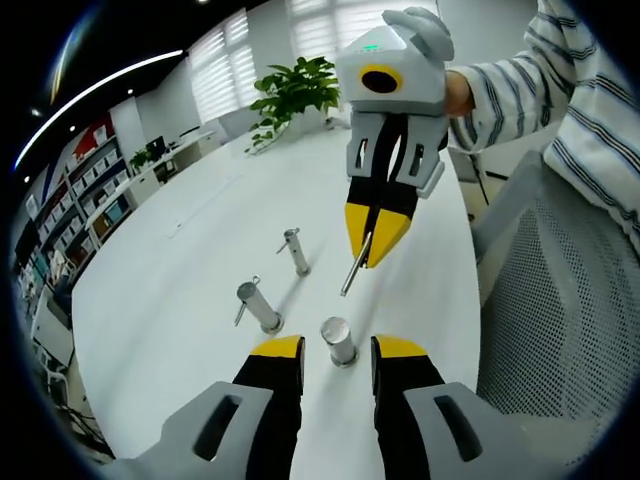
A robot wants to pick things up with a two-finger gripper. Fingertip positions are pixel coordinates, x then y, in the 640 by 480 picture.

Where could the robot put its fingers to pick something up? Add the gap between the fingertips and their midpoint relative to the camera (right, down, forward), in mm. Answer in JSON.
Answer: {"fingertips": [[232, 334], [281, 297]], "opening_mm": 62, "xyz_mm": [-73, 67, 182]}

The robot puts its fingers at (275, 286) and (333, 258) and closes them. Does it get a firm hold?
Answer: No

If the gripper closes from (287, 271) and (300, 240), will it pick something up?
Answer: Yes

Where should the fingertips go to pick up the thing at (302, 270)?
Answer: [[279, 267], [310, 242]]

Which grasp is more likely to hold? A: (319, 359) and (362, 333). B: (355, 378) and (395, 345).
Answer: A

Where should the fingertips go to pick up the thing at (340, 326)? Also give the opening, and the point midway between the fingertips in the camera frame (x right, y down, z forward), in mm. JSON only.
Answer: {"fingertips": [[315, 351], [365, 337]], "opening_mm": 41, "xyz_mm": [4, 80, 154]}

